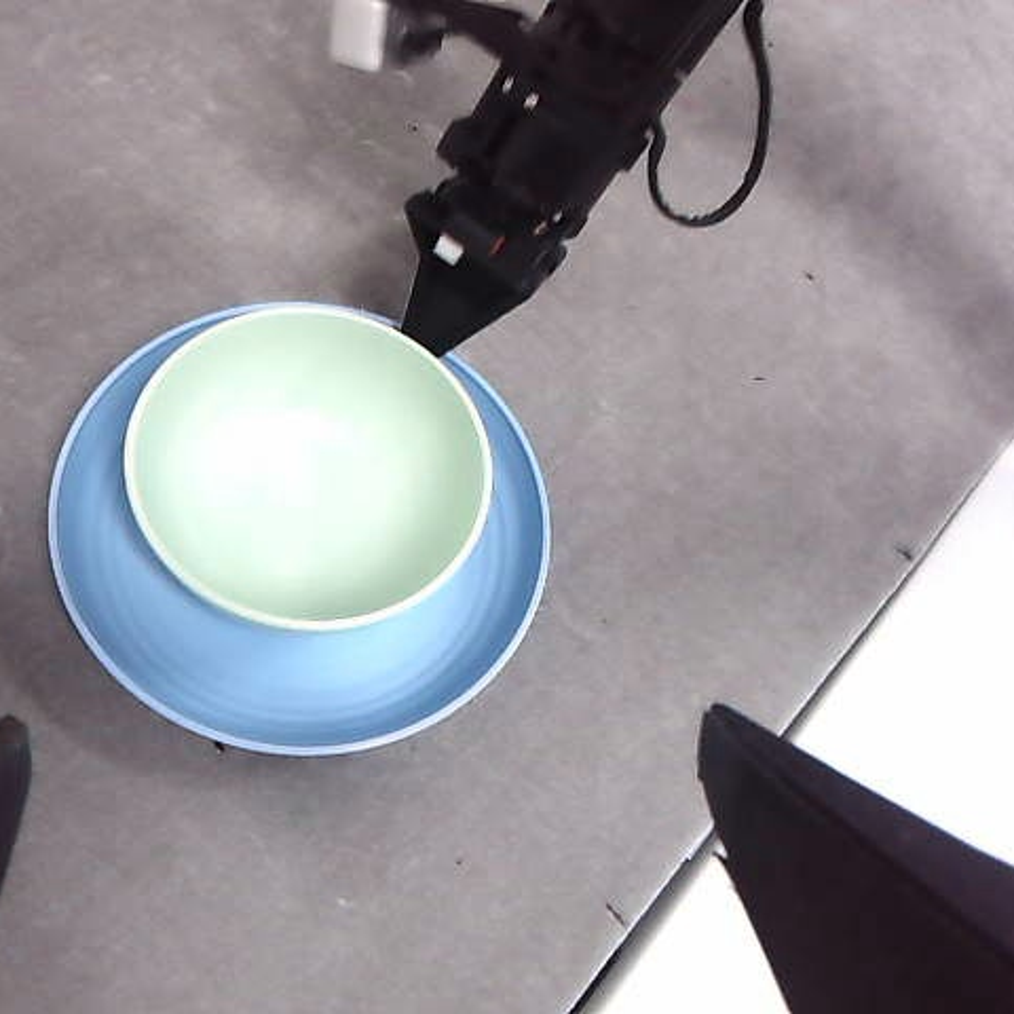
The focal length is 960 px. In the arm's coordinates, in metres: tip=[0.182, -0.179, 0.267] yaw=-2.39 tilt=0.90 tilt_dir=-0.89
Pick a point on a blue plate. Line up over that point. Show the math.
Blue plate: at (248, 685)
Going straight down, the gripper lands at: (311, 961)
Error right in the picture ≈ -0.027 m
Error up in the picture ≈ 0.092 m
Picture right, in the arm's axes = (cos(yaw), sin(yaw)) = (cos(-2.39), sin(-2.39)) = (-0.731, -0.683)
Picture up, in the arm's axes = (-sin(yaw), cos(yaw)) = (0.683, -0.731)
Move = error right × picture right + error up × picture up = -0.027 × (-0.731, -0.683) + 0.092 × (0.683, -0.731) = (0.083, -0.049) m
Target = tip + move = (0.182, -0.179) + (0.083, -0.049) = (0.265, -0.228) m
Length of the move = √(0.083² + (-0.049)²) = 0.096 m
Lined up already (within 0.02 m)? 0.096 ≥ 0.02, so no
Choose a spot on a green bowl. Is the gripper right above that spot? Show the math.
Green bowl: at (307, 465)
Going straight down, the gripper lands at: (311, 961)
Error right in the picture ≈ -0.009 m
Error up in the picture ≈ 0.189 m
Picture right, in the arm's axes = (cos(yaw), sin(yaw)) = (cos(-2.39), sin(-2.39)) = (-0.731, -0.683)
Picture up, in the arm's axes = (-sin(yaw), cos(yaw)) = (0.683, -0.731)
Move = error right × picture right + error up × picture up = -0.009 × (-0.731, -0.683) + 0.189 × (0.683, -0.731) = (0.136, -0.132) m
Target = tip + move = (0.182, -0.179) + (0.136, -0.132) = (0.318, -0.311) m
Length of the move = √(0.136² + (-0.132)²) = 0.190 m
Lined up (within 0.02 m)? 0.190 ≥ 0.02, so no
